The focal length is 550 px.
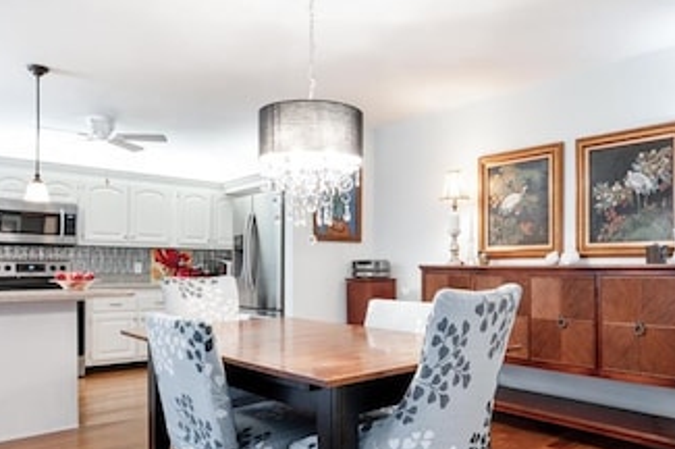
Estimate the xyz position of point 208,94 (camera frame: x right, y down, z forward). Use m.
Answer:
(-0.92, -0.91, 4.15)

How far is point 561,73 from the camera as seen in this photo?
3.68 m

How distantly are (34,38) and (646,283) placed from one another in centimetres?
355

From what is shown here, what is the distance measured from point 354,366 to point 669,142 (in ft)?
8.50

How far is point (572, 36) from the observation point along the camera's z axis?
3110mm

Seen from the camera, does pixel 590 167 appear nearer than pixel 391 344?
No

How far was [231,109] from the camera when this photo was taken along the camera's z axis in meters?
4.49

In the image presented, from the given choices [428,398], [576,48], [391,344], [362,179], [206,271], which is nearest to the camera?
[428,398]

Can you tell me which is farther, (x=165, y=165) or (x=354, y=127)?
(x=165, y=165)

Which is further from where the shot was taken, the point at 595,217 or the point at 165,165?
the point at 165,165

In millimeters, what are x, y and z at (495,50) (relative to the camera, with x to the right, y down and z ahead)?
(937, -998, 3312)

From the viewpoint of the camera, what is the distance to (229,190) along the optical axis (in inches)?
251

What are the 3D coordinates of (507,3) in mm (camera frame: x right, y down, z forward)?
(825, -1042, 2729)

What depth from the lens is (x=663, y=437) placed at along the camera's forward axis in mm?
2650

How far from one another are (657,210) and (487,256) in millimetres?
1206

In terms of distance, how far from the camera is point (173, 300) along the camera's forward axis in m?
3.18

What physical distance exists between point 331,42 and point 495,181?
163 centimetres

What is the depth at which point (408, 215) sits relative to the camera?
4727 millimetres

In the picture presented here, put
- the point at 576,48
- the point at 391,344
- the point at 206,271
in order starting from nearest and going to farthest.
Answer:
the point at 391,344 → the point at 576,48 → the point at 206,271

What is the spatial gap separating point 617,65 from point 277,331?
105 inches

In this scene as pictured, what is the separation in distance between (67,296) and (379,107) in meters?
2.63

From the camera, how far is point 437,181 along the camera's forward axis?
4.52m

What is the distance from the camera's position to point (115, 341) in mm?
5595
